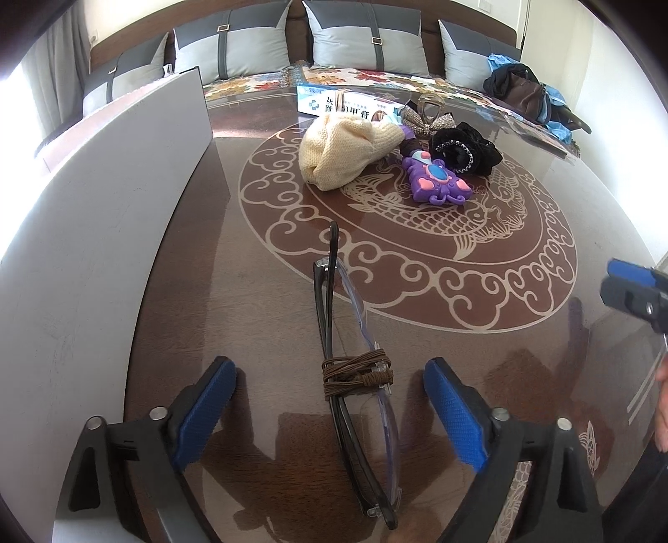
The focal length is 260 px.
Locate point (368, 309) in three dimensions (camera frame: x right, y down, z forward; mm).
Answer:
(22, 11, 137)

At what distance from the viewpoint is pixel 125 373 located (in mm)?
107

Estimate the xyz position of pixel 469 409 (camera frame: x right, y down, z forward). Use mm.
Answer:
(48, 40, 70)

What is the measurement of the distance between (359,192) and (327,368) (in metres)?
0.14

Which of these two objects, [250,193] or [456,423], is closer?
[456,423]

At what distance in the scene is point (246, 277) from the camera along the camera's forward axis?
0.15m

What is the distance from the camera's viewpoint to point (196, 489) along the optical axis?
0.08 m

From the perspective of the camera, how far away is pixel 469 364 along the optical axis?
11.9cm

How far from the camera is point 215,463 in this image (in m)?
0.09

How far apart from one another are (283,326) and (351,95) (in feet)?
0.88

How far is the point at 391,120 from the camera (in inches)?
9.06

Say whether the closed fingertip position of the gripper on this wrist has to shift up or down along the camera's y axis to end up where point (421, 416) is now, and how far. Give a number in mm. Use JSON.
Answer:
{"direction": "down", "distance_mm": 26}

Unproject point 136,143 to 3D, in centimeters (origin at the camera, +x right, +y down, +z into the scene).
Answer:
(-12.5, -9.6, 11.2)

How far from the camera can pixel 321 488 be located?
0.09 meters

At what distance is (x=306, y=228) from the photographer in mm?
168

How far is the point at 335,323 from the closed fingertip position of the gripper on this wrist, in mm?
18

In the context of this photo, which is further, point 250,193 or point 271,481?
point 250,193

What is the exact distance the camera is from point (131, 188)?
0.386ft

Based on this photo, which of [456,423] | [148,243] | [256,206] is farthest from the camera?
[256,206]

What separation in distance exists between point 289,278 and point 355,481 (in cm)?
11.2

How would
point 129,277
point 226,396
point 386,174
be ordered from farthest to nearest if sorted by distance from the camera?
point 386,174, point 129,277, point 226,396

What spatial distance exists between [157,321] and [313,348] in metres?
0.10

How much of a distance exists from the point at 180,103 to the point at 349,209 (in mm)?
188

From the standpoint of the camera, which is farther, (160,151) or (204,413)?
(160,151)

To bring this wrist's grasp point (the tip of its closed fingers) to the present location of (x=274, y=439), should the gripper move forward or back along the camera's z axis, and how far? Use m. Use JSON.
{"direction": "back", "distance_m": 0.030}

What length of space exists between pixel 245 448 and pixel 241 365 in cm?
4.2

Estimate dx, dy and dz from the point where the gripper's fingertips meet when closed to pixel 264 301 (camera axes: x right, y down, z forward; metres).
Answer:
(-0.035, -0.028, 0.008)
